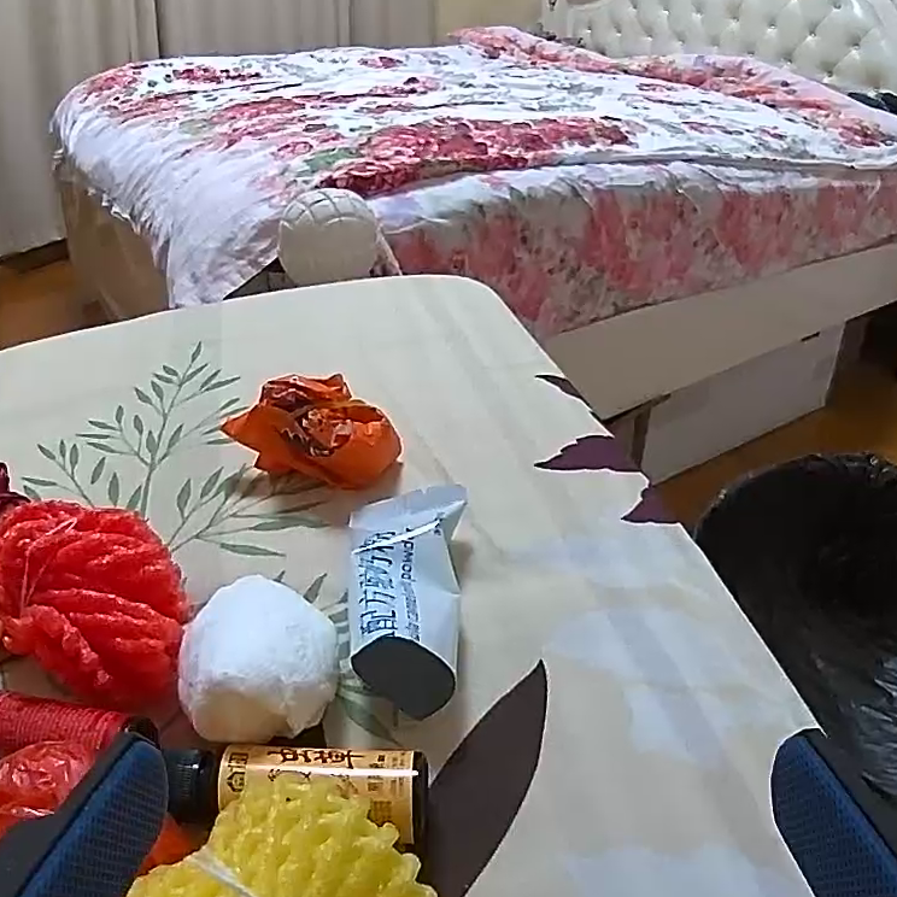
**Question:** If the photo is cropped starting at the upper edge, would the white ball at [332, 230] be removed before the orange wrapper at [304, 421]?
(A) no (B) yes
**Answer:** (B)

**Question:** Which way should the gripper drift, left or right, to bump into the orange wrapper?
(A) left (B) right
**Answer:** (A)

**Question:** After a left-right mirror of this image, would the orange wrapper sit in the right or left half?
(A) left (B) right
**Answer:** (B)

